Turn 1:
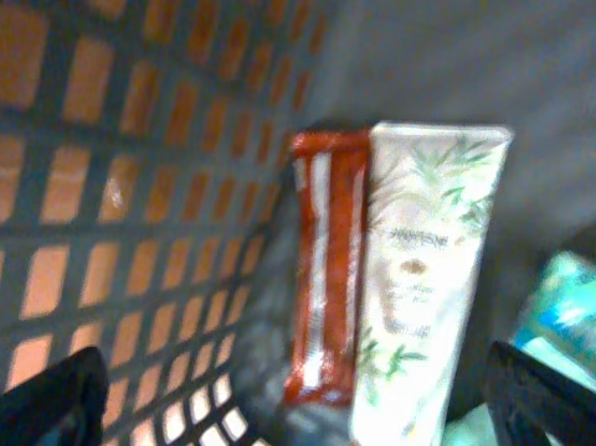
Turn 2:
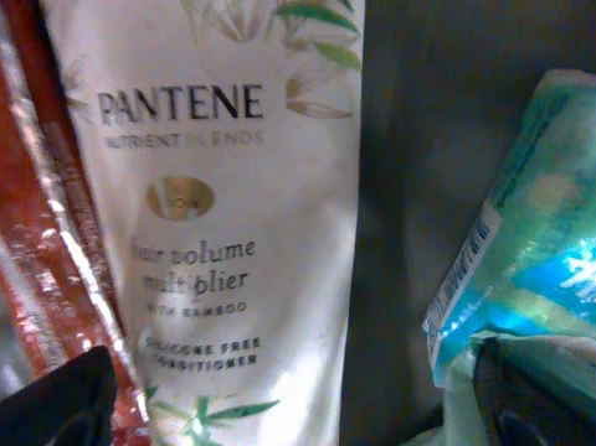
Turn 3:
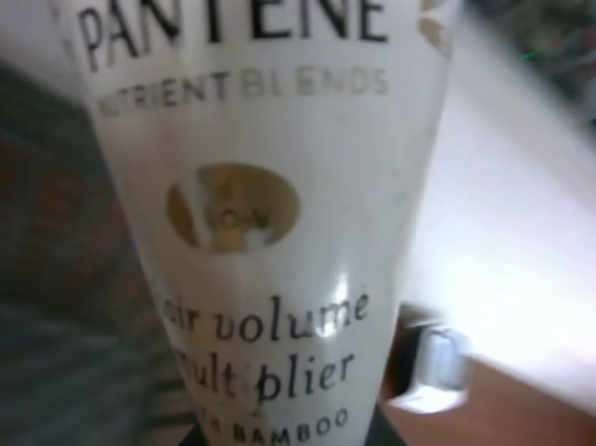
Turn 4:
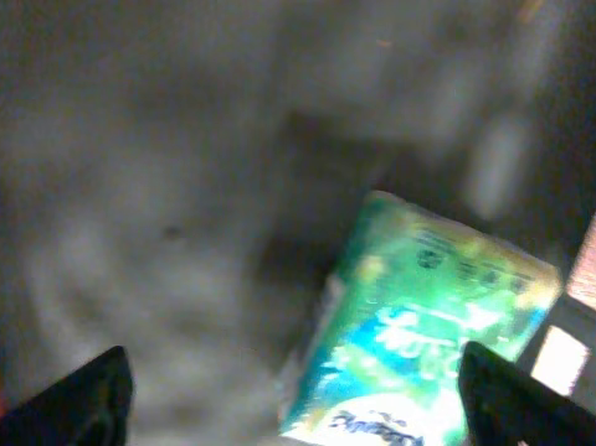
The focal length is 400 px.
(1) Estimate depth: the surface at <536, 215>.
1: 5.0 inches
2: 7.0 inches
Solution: 1: 5.0 inches
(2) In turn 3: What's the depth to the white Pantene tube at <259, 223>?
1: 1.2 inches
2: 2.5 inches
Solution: 2: 2.5 inches
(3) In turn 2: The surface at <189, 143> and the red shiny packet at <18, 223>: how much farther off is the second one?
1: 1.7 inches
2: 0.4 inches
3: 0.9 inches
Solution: 3: 0.9 inches
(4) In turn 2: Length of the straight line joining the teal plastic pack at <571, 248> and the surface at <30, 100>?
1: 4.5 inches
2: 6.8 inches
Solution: 1: 4.5 inches
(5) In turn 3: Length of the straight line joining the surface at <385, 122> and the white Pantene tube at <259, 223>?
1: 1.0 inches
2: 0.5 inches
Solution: 1: 1.0 inches
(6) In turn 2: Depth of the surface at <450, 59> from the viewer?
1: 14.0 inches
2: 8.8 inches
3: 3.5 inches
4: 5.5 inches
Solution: 3: 3.5 inches
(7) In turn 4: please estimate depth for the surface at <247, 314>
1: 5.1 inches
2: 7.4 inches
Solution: 1: 5.1 inches
